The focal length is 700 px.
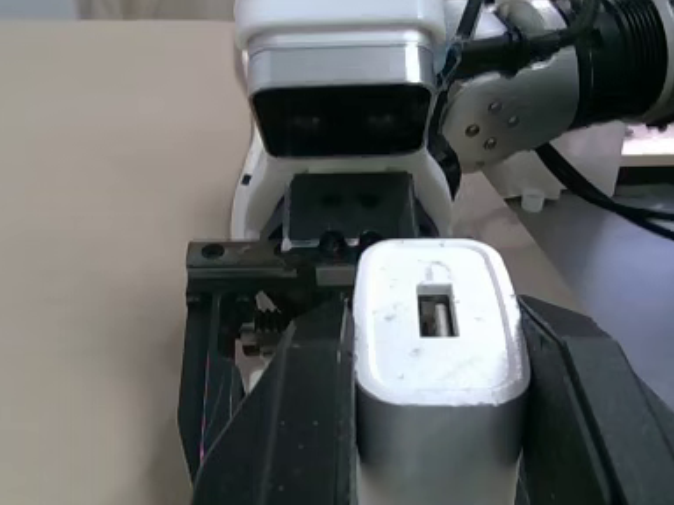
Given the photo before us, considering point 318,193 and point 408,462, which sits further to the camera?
point 318,193

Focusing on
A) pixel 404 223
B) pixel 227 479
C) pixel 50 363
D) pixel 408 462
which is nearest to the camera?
pixel 227 479

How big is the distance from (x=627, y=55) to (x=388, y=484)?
9.40 inches

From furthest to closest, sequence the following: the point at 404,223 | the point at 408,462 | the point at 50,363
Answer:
the point at 50,363 → the point at 404,223 → the point at 408,462

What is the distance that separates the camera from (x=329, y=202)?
0.185m

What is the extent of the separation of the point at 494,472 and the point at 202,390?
0.108 metres

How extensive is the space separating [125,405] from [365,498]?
147 mm

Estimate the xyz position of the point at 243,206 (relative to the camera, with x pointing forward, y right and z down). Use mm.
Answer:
(229, -30, -15)

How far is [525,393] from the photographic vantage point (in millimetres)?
84

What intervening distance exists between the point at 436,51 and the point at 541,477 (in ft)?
0.374

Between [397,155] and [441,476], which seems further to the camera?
[397,155]

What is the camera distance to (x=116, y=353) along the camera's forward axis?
9.67 inches

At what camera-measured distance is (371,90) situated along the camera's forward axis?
0.520ft

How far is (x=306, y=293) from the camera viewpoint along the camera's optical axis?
0.194 meters

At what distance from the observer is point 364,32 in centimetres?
15.9

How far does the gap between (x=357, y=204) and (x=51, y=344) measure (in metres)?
0.135

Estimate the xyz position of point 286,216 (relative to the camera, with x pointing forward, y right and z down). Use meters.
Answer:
(0.187, -0.013, -0.009)

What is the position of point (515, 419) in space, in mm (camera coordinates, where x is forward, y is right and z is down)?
(85, 22, 21)

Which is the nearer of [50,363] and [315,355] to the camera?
[315,355]

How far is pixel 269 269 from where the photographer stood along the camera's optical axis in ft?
0.626

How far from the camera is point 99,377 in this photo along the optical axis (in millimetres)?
235

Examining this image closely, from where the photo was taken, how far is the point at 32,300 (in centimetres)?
27.6

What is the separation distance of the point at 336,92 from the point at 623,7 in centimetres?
17.3
